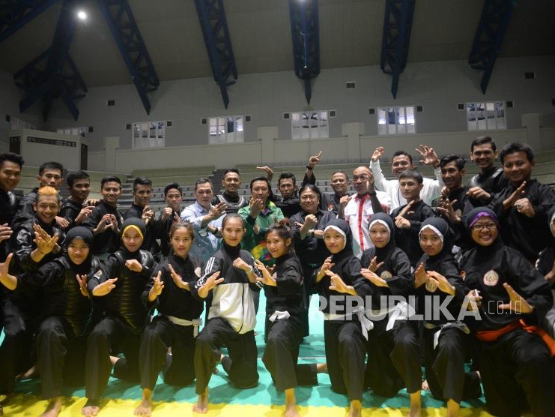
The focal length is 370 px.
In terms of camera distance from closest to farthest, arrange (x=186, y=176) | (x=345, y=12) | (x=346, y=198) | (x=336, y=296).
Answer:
(x=336, y=296) < (x=346, y=198) < (x=345, y=12) < (x=186, y=176)

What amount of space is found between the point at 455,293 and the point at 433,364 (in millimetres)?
676

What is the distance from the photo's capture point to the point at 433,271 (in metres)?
3.61

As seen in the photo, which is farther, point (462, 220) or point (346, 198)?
point (346, 198)

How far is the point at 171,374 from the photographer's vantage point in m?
4.03

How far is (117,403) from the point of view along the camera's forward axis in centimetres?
365

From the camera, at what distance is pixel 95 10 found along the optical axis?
1691 cm

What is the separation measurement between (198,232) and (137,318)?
1455 mm

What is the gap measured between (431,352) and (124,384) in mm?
3223

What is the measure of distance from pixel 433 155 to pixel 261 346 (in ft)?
12.0

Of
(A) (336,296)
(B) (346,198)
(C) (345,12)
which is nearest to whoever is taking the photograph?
(A) (336,296)

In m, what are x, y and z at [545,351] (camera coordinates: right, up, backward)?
(2.17, -1.15, -3.08)

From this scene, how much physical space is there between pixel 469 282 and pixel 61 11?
2009 centimetres

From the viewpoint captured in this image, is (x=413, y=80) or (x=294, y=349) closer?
(x=294, y=349)

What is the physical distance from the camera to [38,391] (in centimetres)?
386

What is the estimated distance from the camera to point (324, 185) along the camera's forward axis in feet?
58.1

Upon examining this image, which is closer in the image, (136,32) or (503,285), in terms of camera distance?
(503,285)

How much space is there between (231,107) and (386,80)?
827cm

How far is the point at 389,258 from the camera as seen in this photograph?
380 cm

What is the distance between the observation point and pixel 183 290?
4.00 metres

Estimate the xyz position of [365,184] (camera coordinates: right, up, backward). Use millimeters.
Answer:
(1162, 324, -4987)

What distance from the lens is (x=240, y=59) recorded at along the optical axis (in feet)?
62.7

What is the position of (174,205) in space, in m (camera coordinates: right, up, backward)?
(-1.58, 0.04, -5.63)
